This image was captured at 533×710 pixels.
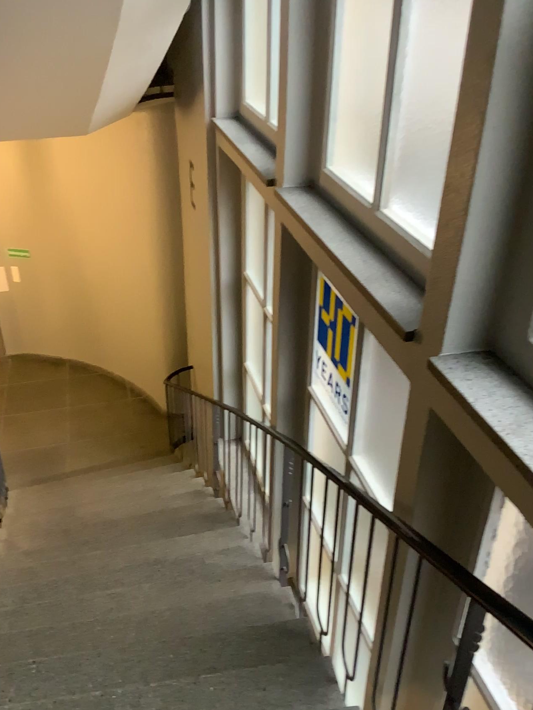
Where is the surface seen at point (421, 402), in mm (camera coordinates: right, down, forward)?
(478, 148, 2057)

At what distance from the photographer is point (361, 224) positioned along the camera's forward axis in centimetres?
273

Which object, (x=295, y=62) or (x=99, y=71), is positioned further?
(x=99, y=71)

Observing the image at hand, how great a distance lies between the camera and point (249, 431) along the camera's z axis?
430 centimetres

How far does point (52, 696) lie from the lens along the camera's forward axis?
8.31ft

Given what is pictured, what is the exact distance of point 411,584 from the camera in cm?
236

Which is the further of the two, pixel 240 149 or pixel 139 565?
pixel 240 149

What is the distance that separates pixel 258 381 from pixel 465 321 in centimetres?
238

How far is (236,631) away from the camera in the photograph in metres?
2.92

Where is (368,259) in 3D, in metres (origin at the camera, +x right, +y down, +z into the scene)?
(0.38, -0.36, 2.48)

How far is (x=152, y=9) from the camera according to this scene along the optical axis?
324cm

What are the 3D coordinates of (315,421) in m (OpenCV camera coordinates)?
(0.28, 0.39, 3.86)

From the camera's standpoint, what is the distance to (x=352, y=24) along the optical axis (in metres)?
2.75

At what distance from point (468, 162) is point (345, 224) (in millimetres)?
1162

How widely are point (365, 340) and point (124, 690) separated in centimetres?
171

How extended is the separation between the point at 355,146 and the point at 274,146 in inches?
40.2

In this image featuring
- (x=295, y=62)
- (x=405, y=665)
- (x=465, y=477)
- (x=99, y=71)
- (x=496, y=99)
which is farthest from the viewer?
(x=99, y=71)

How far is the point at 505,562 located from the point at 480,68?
158 centimetres

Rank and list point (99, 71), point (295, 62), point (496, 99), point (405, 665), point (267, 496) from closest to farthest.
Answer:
point (496, 99) < point (405, 665) < point (295, 62) < point (99, 71) < point (267, 496)

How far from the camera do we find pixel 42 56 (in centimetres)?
345

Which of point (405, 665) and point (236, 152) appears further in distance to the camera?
point (236, 152)

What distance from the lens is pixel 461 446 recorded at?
204 cm

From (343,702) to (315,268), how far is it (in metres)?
1.98
